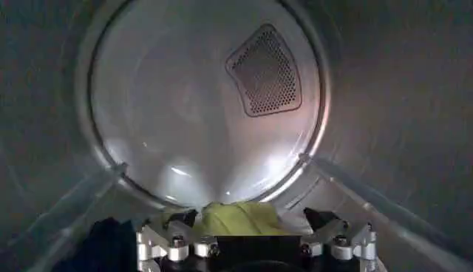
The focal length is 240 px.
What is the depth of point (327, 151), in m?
0.65
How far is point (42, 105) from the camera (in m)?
0.45
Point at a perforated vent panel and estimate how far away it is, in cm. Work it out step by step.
Pixel: (264, 72)
Endpoints: (249, 38), (281, 111)
Apparent size = sqrt((281 - 249)**2 + (111 - 38)**2) = 80 px
Real size ~ 20.9 cm
Distance from the camera = focal length * real size / apparent size = 240 * 20.9 / 80 = 62.7 cm
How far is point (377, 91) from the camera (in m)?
0.47
